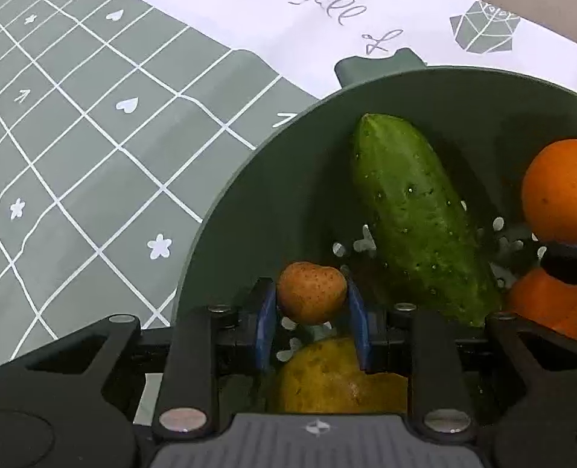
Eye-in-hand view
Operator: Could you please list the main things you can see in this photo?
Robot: There is a dark round dish holding a green cucumber-like item and several round orange and yellowish fruit-like items, a patterned cloth, and a black gripper.
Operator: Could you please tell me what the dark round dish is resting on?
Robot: The dark round dish is resting on a grey and white patterned cloth.
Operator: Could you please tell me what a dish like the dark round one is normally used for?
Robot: A dish like that is normally used for holding or serving food.
Operator: Please compare pixel <403, 146> and the green checked tablecloth at <13, 142> and say which is nearer to the camera.
Robot: pixel <403, 146>
